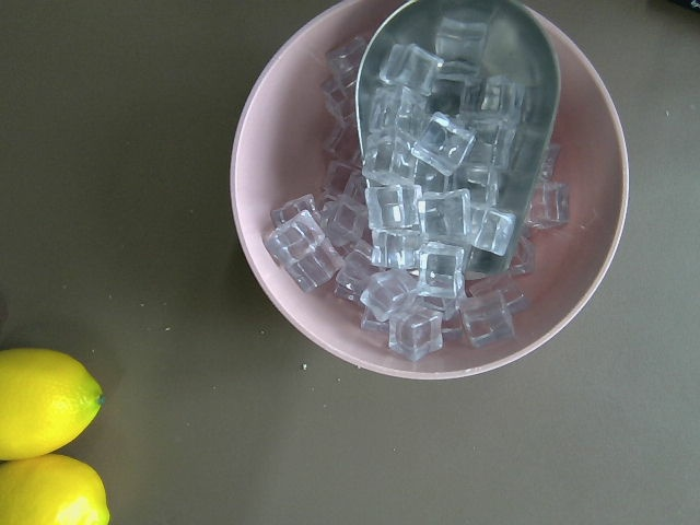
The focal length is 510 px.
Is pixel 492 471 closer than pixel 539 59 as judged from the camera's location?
No

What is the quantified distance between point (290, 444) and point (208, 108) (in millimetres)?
242

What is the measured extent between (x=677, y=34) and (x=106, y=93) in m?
0.40

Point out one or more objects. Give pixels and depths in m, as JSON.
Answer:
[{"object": "scoop", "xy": [534, 69], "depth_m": 0.251}, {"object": "ice bowl", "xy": [254, 224], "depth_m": 0.277}]

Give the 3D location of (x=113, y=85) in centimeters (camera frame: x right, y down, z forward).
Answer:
(-16.7, -12.3, 35.5)

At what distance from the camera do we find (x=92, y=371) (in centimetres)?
35.5

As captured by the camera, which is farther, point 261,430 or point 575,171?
point 261,430

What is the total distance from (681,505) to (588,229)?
0.745 feet

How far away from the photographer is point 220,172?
13.96 inches

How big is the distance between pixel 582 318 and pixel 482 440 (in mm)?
110

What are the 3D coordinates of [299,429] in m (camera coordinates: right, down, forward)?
(-0.037, 0.118, 0.354)

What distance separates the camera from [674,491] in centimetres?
35.3

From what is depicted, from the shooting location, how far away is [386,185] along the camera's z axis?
0.880 ft

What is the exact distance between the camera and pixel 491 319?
0.28 meters

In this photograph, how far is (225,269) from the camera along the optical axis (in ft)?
1.16

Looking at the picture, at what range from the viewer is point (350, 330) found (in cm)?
29.4

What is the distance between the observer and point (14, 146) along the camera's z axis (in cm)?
35.5

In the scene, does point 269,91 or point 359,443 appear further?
point 359,443
